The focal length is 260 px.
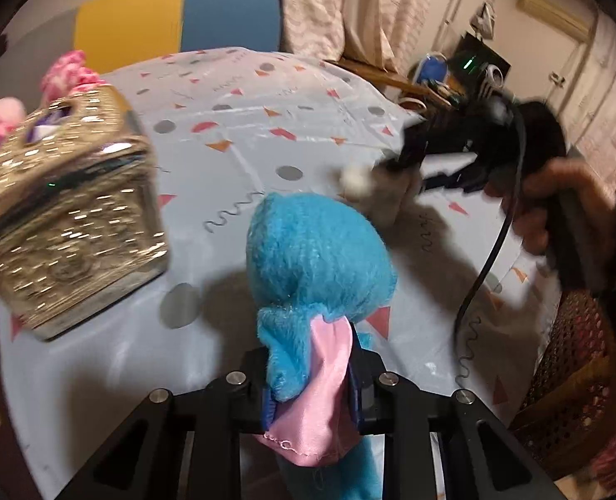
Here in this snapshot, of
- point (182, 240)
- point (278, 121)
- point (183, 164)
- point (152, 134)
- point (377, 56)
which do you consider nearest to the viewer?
point (182, 240)

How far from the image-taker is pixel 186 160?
0.789 ft

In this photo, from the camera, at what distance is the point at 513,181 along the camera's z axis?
140 millimetres

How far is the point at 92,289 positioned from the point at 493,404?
0.282m

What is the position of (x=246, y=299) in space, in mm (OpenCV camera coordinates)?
(-39, 31, 158)

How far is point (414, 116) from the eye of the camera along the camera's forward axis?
537mm

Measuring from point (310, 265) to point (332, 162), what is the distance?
235 mm

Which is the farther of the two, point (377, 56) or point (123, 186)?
point (377, 56)

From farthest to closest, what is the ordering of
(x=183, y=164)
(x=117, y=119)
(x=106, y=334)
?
(x=183, y=164) > (x=106, y=334) > (x=117, y=119)

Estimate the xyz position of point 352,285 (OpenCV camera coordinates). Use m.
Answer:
(0.017, 0.014, 0.096)

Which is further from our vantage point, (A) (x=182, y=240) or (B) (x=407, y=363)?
(A) (x=182, y=240)

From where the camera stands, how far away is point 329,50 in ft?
2.690

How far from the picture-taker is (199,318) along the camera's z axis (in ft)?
0.464

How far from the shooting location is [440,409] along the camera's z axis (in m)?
0.062

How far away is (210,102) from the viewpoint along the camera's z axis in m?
0.349

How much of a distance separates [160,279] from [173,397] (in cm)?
10.5

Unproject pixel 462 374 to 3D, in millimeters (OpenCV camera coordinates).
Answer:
(113, 89, 145)

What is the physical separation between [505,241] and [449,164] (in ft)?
0.615

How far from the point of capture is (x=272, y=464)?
0.094 meters

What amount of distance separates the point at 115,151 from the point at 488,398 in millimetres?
275

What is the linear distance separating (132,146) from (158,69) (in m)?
0.633

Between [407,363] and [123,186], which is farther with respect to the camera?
[407,363]

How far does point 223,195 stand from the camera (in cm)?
21.8
